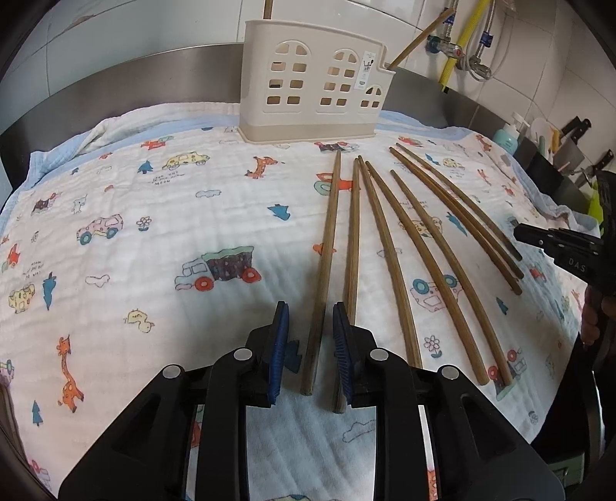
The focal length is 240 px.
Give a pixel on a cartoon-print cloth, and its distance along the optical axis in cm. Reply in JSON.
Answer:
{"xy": [154, 239], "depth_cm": 14.2}

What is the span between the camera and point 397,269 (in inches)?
6.15

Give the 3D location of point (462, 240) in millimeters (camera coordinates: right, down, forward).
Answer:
(149, -9, 198)

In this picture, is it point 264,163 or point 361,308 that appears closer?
point 361,308

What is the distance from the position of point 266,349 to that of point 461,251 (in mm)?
192

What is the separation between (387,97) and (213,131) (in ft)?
1.123

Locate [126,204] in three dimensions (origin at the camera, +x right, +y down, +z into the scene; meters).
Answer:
(-0.159, -0.039, 0.157)

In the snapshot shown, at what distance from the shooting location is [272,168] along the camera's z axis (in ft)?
0.708

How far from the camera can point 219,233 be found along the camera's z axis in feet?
0.511

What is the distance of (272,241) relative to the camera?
0.525 ft

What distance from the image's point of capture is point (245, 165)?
0.213m

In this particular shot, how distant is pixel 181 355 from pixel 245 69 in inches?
10.40

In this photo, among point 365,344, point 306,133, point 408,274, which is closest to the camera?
point 365,344

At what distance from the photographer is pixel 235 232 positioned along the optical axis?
0.159 m

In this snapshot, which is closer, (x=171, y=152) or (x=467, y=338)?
(x=467, y=338)

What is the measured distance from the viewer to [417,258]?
17.3 centimetres

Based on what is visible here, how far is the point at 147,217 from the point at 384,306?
18.5 centimetres

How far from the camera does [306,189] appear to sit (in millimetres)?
202

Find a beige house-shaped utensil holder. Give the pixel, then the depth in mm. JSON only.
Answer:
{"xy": [311, 85], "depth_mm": 210}
